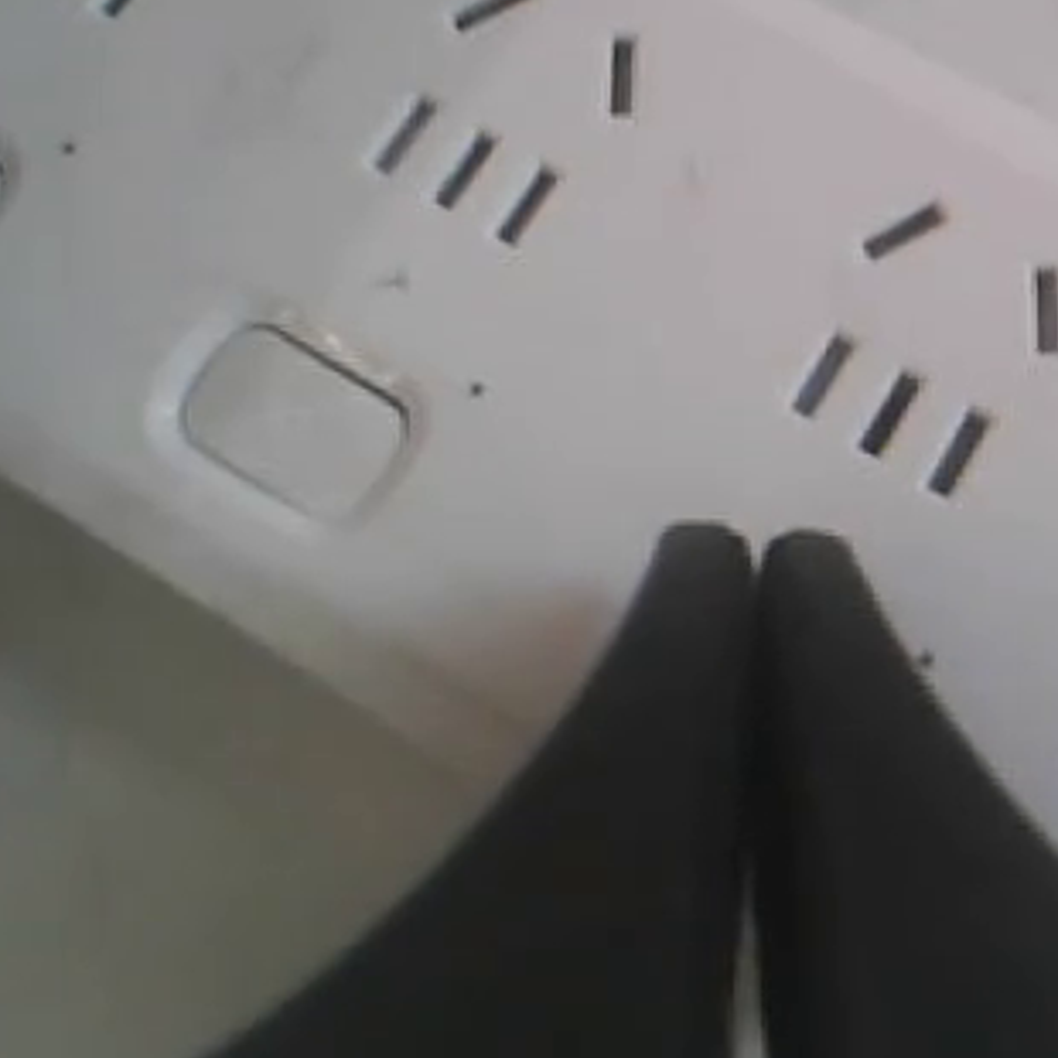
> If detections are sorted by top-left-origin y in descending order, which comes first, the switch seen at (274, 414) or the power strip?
the switch
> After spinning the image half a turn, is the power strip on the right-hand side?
yes
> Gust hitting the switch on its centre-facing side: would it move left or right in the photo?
left
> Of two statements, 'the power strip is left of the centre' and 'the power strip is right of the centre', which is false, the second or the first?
the second
